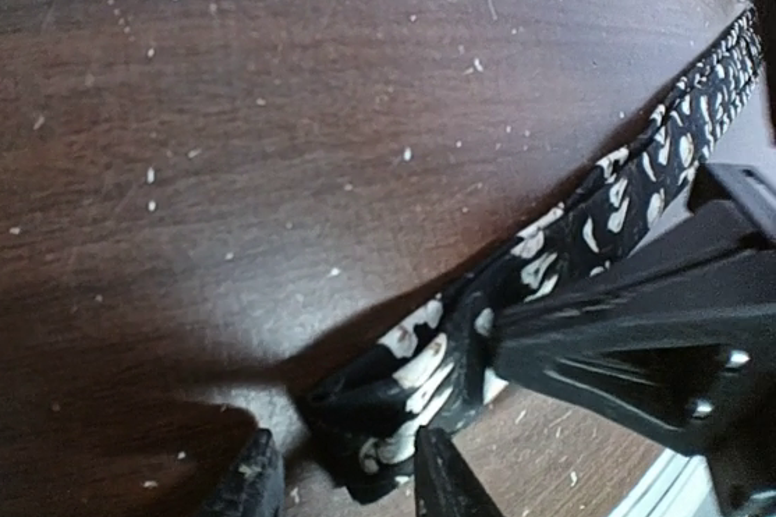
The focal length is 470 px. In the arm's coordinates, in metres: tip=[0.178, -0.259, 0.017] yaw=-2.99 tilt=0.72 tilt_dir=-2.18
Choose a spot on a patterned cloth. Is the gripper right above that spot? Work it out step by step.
Patterned cloth: at (421, 375)
Going straight down, the gripper lands at: (340, 442)
Error right in the image ≈ 0.020 m
Error up in the image ≈ 0.013 m
Image right, in the arm's axes = (cos(yaw), sin(yaw)) = (cos(-2.99), sin(-2.99)) = (-0.989, -0.151)
Image up, in the arm's axes = (-sin(yaw), cos(yaw)) = (0.151, -0.989)
Move = error right × image right + error up × image up = 0.020 × (-0.989, -0.151) + 0.013 × (0.151, -0.989) = (-0.018, -0.016) m
Target = tip + move = (0.178, -0.259) + (-0.018, -0.016) = (0.160, -0.275) m
Distance to move = √((-0.018)² + (-0.016)²) = 0.024 m
Lined up (within 0.02 m)? 0.024 ≥ 0.02, so no
